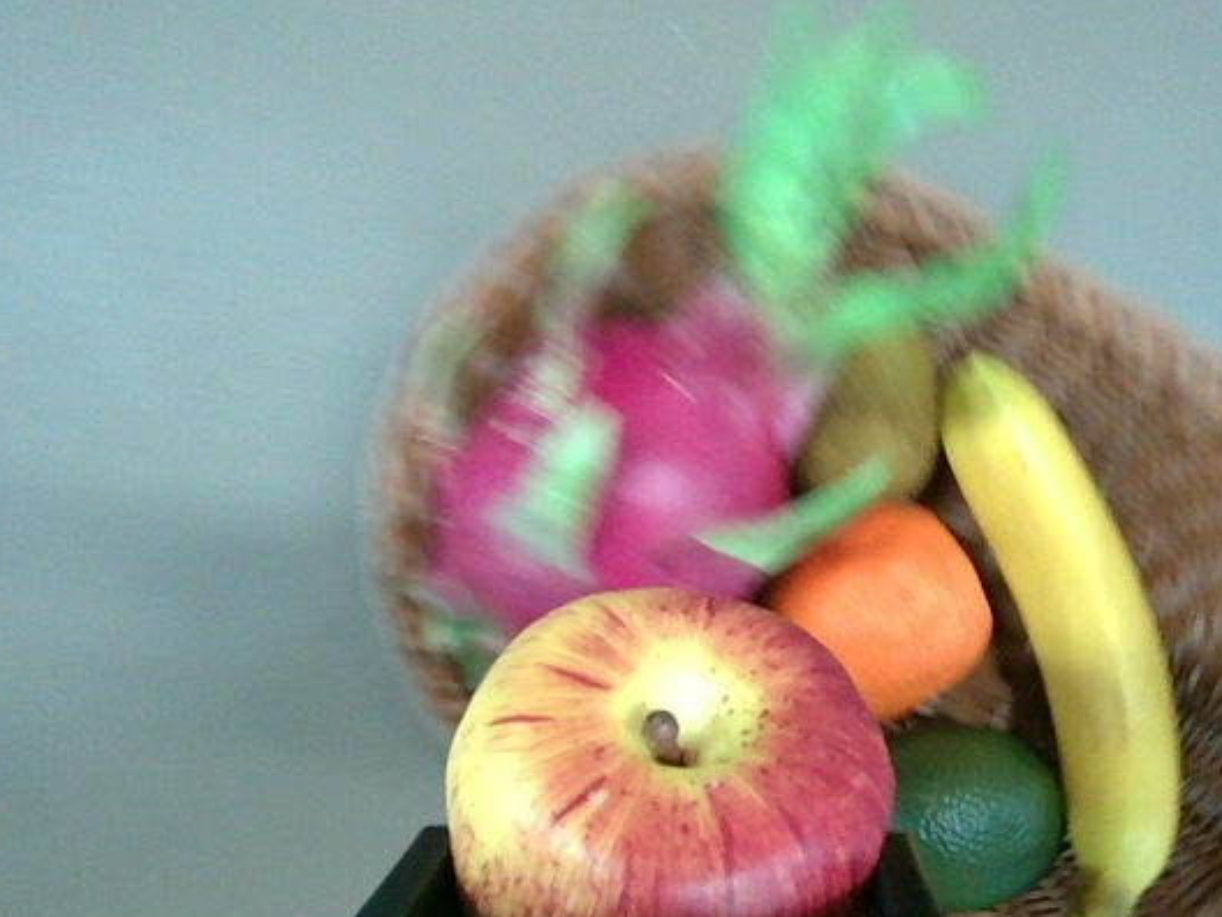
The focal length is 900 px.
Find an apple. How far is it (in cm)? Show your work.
Location: (667, 807)
Opposite edges: (459, 729), (860, 893)
Size in pixels = sqrt((860 - 459)**2 + (893 - 729)**2) = 433 px
Actual size ~ 6.4 cm
Distance from the camera = focal length * actual size / size in pixels = 900 * 6.4 / 433 = 13.3 cm
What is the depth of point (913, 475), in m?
0.306
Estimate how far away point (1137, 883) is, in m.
0.299
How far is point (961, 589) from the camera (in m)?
0.283
